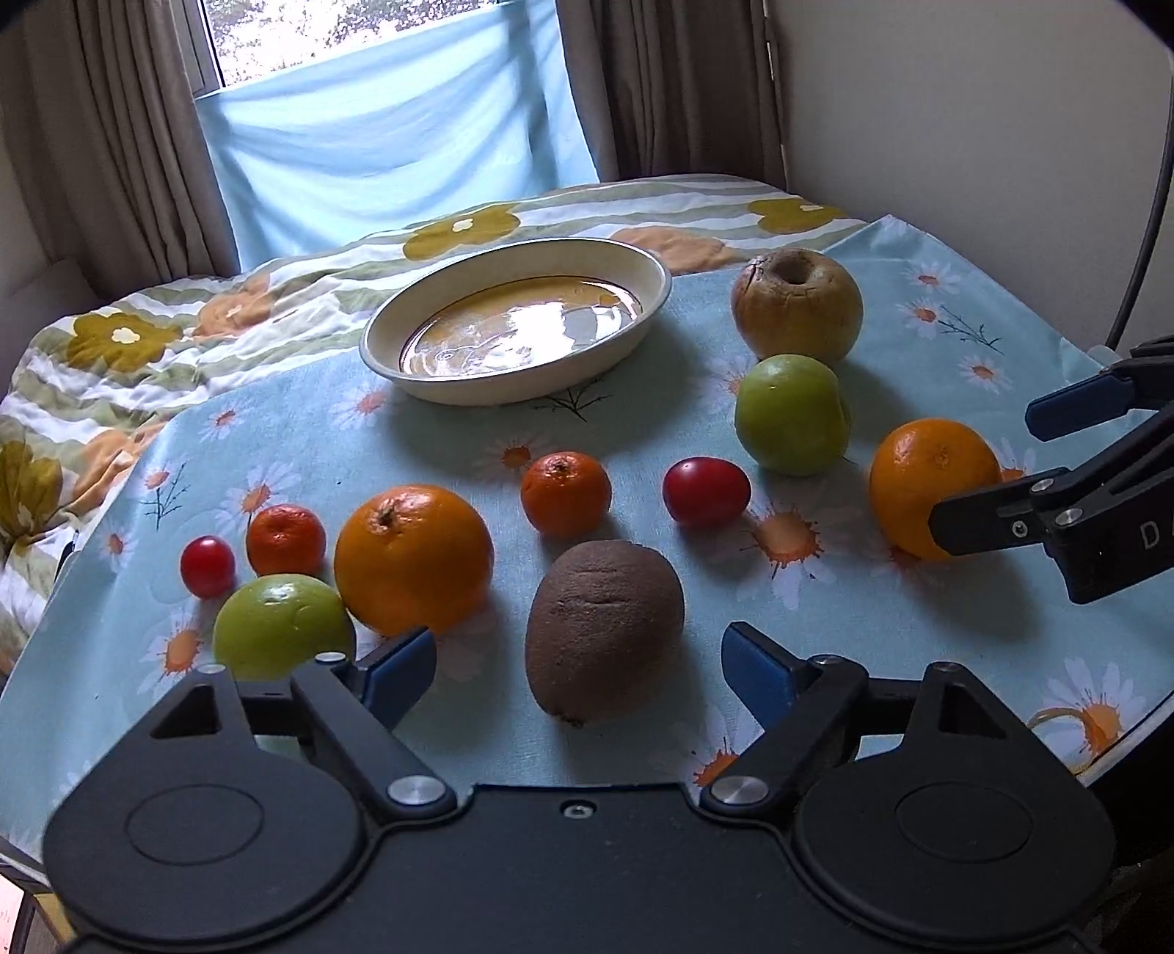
Query: Distance, the cream bowl at (601, 260) to the blue daisy cloth at (323, 435)? No need to be exact.
Result: Close to 9 inches.
Query: How far are the brown kiwi at (605, 624) and the orange at (927, 461) from each other? No need to be exact.
Result: approx 5 inches
Query: Find the true width of the brown kiwi. No need to be exact.
Result: That'd be about 2 inches.
